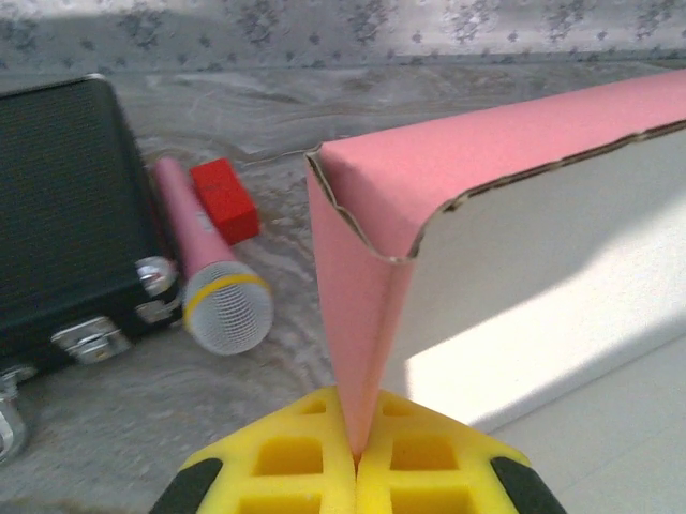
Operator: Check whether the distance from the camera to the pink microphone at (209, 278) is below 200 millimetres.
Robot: no
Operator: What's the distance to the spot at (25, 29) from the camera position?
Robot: 405 millimetres
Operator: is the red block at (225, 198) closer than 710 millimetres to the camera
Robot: yes
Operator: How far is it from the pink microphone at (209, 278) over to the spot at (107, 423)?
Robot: 102 millimetres
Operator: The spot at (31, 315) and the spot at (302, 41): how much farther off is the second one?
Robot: 249 millimetres
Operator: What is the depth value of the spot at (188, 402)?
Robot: 249 millimetres
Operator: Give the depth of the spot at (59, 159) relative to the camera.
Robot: 262 millimetres
